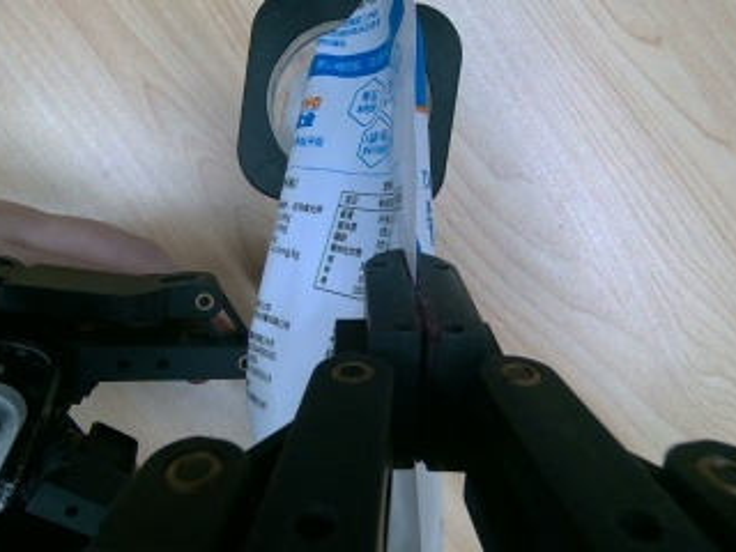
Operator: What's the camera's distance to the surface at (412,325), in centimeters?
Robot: 8.1 centimeters
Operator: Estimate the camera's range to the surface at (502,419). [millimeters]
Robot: 66 millimeters
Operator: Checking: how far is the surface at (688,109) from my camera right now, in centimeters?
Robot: 25.8 centimeters
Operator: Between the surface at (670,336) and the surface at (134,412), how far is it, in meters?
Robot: 0.289 meters
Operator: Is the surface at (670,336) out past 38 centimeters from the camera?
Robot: No
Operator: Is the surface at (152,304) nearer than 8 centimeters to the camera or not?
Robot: No
